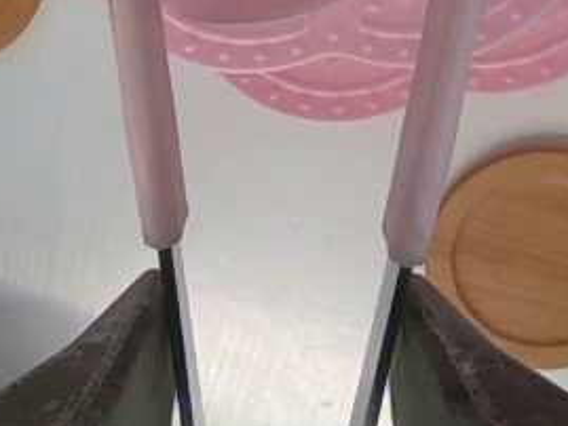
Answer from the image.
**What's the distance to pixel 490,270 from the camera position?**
about 0.353 m

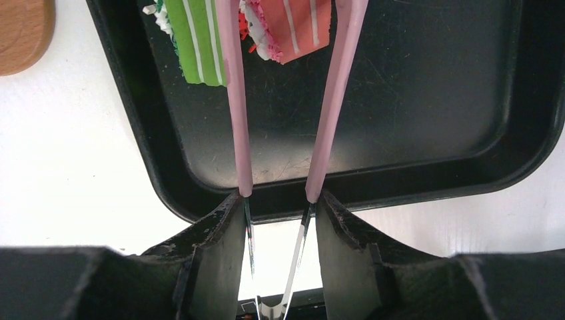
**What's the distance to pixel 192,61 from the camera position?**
about 0.157 m

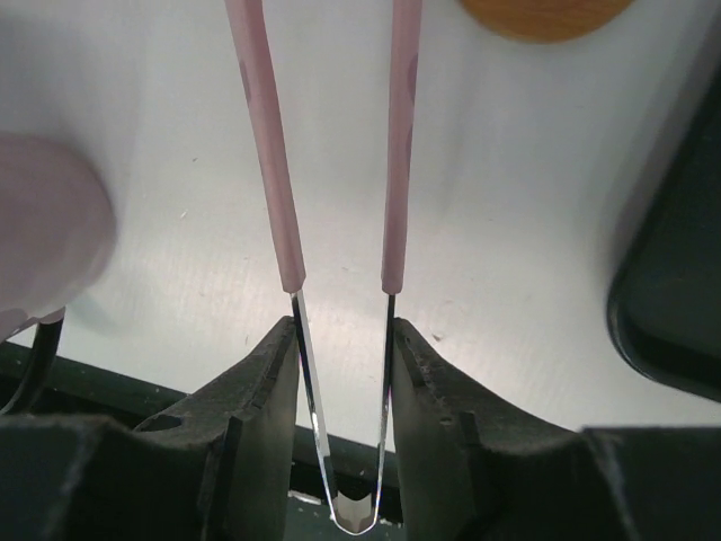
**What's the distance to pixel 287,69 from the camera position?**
about 0.211 m

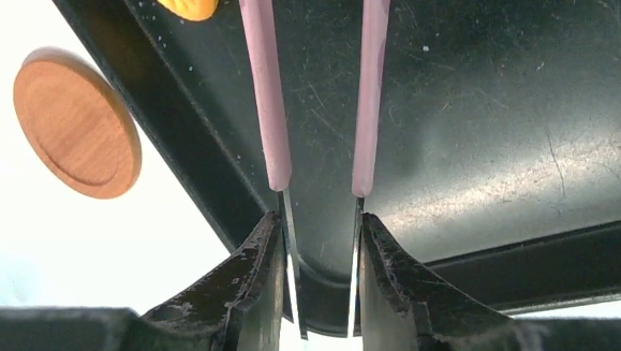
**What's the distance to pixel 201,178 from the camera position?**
about 0.231 m

